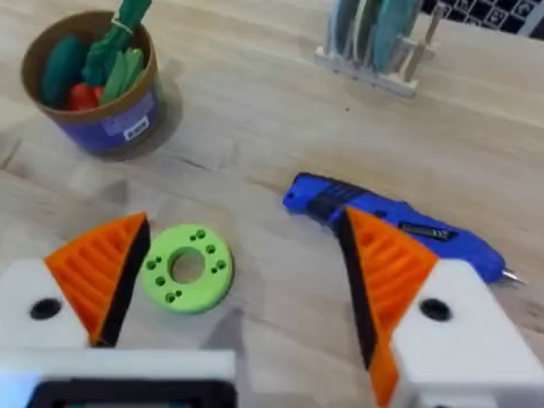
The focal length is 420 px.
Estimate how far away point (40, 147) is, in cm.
50.0
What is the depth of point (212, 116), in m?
0.500
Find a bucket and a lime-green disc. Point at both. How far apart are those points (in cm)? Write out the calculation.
Bucket: at (111, 128), depth ≈ 42.4 cm
Lime-green disc: at (194, 296), depth ≈ 39.1 cm
Difference in the image plane ≈ 18.6 cm
Depth difference = 42.4 − 39.1 = 3.3 cm
Total distance = √(difference in the image plane² + depth difference²) = √(18.6² + 3.3²) = 18.9 cm
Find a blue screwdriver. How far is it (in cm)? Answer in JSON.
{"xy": [317, 197], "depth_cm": 40.7}
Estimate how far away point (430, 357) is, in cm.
12.8
